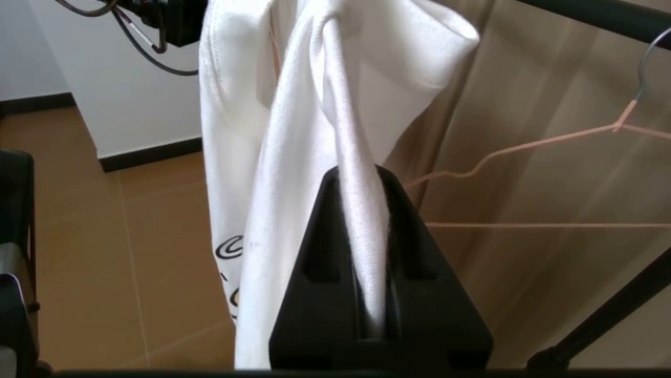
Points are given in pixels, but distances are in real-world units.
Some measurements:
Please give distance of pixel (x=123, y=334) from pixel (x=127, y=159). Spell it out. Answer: Eighty-nine centimetres.
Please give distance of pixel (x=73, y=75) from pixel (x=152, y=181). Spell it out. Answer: Fifty-three centimetres.
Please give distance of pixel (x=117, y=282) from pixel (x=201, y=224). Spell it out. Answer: Thirty-seven centimetres.
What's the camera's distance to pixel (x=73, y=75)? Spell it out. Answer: One hundred thirty-five centimetres.
